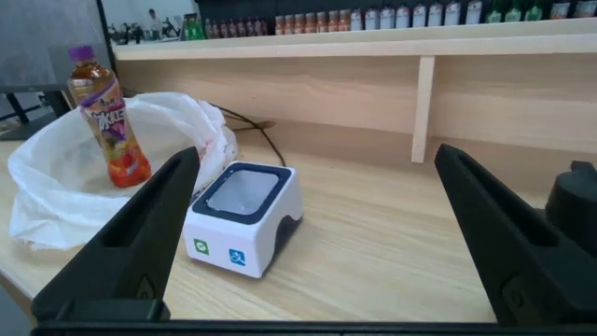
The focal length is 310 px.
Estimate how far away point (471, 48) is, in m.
0.366
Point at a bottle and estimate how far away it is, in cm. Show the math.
Pixel: (106, 121)
Edge pixels: (89, 123), (125, 107)
Span in the image = sqrt((125 - 89)^2 + (123 - 107)^2) = 39 px
True span ≈ 5.7 cm
Distance from the camera = focal length * true span / span in the image = 310 * 5.7 / 39 = 45.3 cm
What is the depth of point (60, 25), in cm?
73.1
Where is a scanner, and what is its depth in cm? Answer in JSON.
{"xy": [244, 217], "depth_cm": 30.9}
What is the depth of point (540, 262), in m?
0.069
